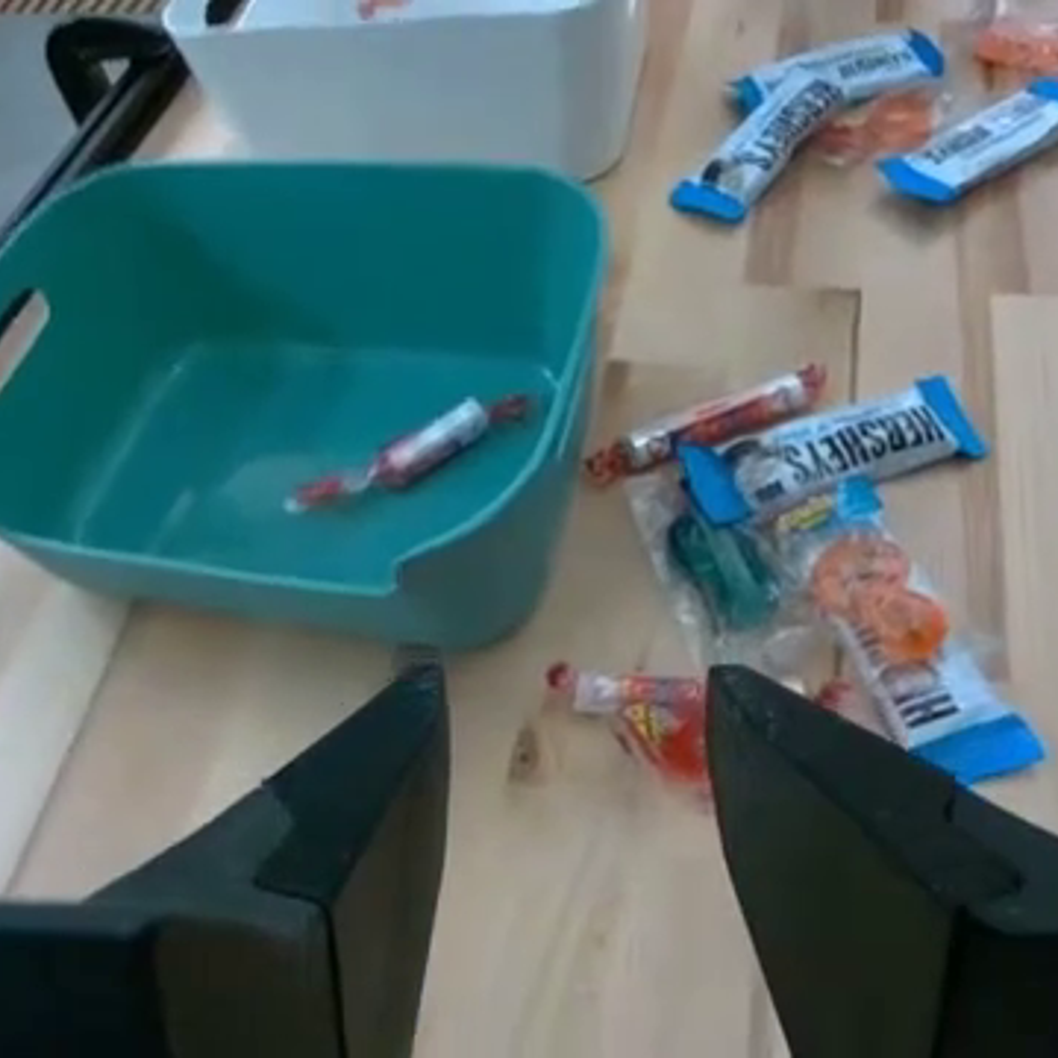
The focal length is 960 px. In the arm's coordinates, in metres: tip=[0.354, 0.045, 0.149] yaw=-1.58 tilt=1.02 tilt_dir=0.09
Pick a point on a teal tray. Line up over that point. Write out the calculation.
Teal tray: at (292, 304)
Spot straight below the gripper: (634, 1001)
Gap right in the image ≈ -0.106 m
Gap up in the image ≈ 0.236 m
Image right, in the arm's axes = (cos(yaw), sin(yaw)) = (cos(-1.58), sin(-1.58)) = (-0.009, -1.000)
Image up, in the arm's axes = (-sin(yaw), cos(yaw)) = (1.000, -0.009)
Move = gap right × image right + gap up × image up = -0.106 × (-0.009, -1.000) + 0.236 × (1.000, -0.009) = (0.237, 0.104) m
Goal = tip + move = (0.354, 0.045) + (0.237, 0.104) = (0.591, 0.149) m
Distance to move = √(0.237² + 0.104²) = 0.259 m
Lined up before the move (within 0.02 m)? 0.259 ≥ 0.02, so no
